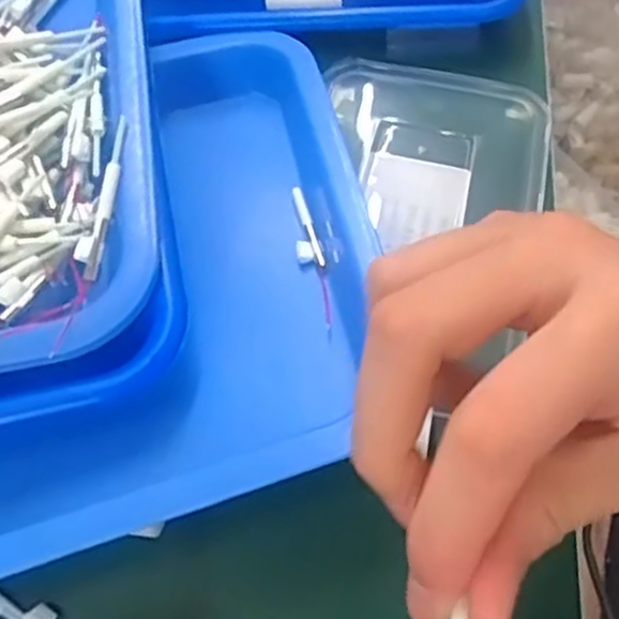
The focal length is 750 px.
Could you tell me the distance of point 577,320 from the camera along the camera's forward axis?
0.15 metres

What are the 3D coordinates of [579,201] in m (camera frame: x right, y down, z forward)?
(0.296, -0.118, 0.766)

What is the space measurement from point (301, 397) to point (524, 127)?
17.5 centimetres

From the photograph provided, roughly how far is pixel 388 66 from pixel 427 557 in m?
0.28

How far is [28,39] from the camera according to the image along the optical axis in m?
0.31

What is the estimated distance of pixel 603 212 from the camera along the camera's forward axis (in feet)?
2.49

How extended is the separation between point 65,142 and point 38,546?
0.467 feet

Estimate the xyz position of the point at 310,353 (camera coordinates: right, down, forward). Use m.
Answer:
(0.003, 0.015, 0.300)

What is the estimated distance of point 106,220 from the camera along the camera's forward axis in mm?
281

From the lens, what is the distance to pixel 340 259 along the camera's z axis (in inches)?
12.21

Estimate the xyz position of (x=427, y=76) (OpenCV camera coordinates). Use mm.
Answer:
(62, -122, 368)

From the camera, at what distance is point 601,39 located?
35.48 inches

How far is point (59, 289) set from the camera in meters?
0.28

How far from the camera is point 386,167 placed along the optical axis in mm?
345

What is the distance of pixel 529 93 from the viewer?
35.8 cm
